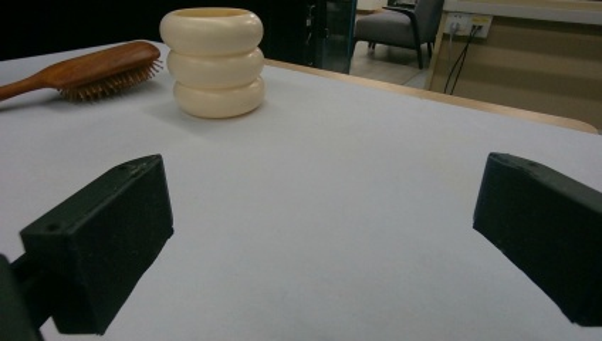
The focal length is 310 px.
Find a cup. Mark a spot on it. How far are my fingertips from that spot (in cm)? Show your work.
Where the fingertips would meet: pixel (324, 194), depth: about 11.2 cm
Cup: pixel (212, 63), depth: about 30.0 cm
Forward = object depth - fingertip depth = 30.0 - 11.2 = 18.8 cm
Right of the fingertips: about -9.5 cm
Down from the fingertips: about -11.4 cm
Straight-line distance = sqrt(forward^2 + right^2 + down^2) = sqrt(18.8^2 + (-9.5)^2 + (-11.4)^2) = 24.0 cm
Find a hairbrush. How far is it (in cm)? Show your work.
Pixel: (88, 68)
Opposite edges: (75, 58), (86, 98)
Span in the image = sqrt((86 - 75)^2 + (98 - 58)^2) = 41 px
Physical span: about 4.7 cm
Distance = focal length * physical span / span in the image = 310 * 4.7 / 41 = 35.5 cm
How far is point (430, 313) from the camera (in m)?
0.148
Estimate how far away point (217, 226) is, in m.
0.197
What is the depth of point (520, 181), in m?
0.076
